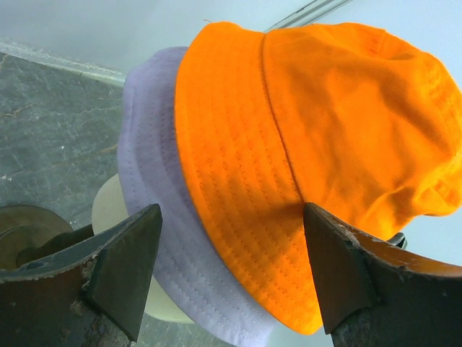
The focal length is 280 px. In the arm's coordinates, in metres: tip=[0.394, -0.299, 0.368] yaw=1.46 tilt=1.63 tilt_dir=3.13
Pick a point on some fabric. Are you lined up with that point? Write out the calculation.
Fabric: pixel (190, 270)
Spot straight below the gripper: (230, 209)
Offset right in the picture ≈ 0.011 m, after correcting for the viewing angle (in raw pixels, the point is left of the landing spot)
Offset up in the picture ≈ -0.021 m
Picture right, in the arm's axes = (cos(yaw), sin(yaw)) = (cos(1.46), sin(1.46)) = (0.111, 0.994)
Picture up, in the arm's axes = (-sin(yaw), cos(yaw)) = (-0.994, 0.111)
Move = offset right × picture right + offset up × picture up = 0.011 × (0.111, 0.994) + (-0.021) × (-0.994, 0.111) = (0.022, 0.009) m
Target = tip + move = (0.394, -0.299) + (0.022, 0.009) = (0.416, -0.290) m
Length of the move = √(0.022² + 0.009²) = 0.024 m
Lined up (within 0.02 m)? 0.024 ≥ 0.02, so no
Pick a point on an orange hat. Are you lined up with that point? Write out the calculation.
Orange hat: pixel (336, 117)
Spot straight below the gripper: (230, 209)
Offset right in the picture ≈ -0.007 m, after correcting for the viewing angle (in raw pixels, the point is right of the landing spot)
Offset up in the picture ≈ 0.023 m
Picture right, in the arm's axes = (cos(yaw), sin(yaw)) = (cos(1.46), sin(1.46)) = (0.111, 0.994)
Picture up, in the arm's axes = (-sin(yaw), cos(yaw)) = (-0.994, 0.111)
Move = offset right × picture right + offset up × picture up = -0.007 × (0.111, 0.994) + 0.023 × (-0.994, 0.111) = (-0.024, -0.004) m
Target = tip + move = (0.394, -0.299) + (-0.024, -0.004) = (0.370, -0.303) m
Length of the move = √((-0.024)² + (-0.004)²) = 0.024 m
Lined up (within 0.02 m)? 0.024 ≥ 0.02, so no
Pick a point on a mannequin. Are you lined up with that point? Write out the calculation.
Mannequin: pixel (110, 212)
Spot straight below the gripper: (230, 209)
Offset right in the picture ≈ 0.006 m, after correcting for the viewing angle (in raw pixels, the point is left of the landing spot)
Offset up in the picture ≈ 0.053 m
Picture right, in the arm's axes = (cos(yaw), sin(yaw)) = (cos(1.46), sin(1.46)) = (0.111, 0.994)
Picture up, in the arm's axes = (-sin(yaw), cos(yaw)) = (-0.994, 0.111)
Move = offset right × picture right + offset up × picture up = 0.006 × (0.111, 0.994) + 0.053 × (-0.994, 0.111) = (-0.052, 0.012) m
Target = tip + move = (0.394, -0.299) + (-0.052, 0.012) = (0.342, -0.287) m
Length of the move = √((-0.052)² + 0.012²) = 0.053 m
Lined up (within 0.02 m)? 0.053 ≥ 0.02, so no
